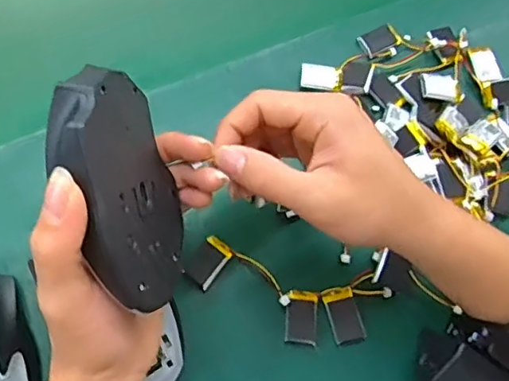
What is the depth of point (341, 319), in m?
0.358
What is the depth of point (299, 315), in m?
0.357
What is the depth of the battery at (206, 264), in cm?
36.7
